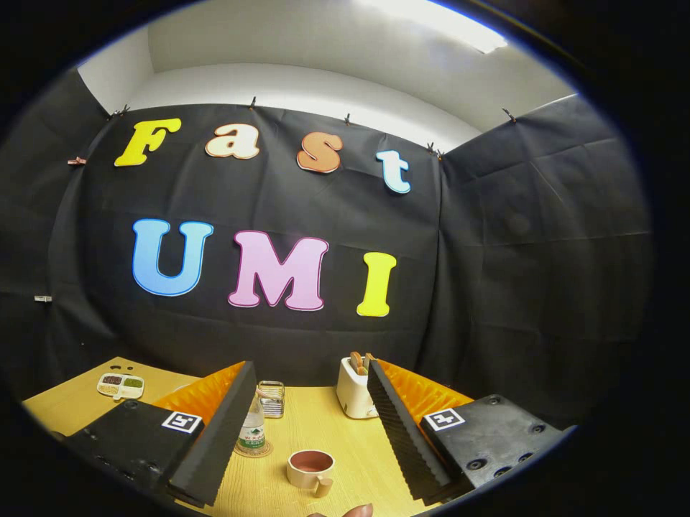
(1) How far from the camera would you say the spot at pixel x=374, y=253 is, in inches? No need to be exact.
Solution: about 38 in
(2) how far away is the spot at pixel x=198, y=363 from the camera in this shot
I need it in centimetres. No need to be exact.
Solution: about 65 cm
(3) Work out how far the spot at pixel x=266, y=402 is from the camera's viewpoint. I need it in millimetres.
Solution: about 538 mm
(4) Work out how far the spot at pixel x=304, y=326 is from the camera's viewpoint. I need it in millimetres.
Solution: about 807 mm
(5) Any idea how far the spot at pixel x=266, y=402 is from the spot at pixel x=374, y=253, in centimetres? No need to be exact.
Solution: about 75 cm
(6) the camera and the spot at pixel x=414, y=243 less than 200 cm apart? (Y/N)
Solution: Y
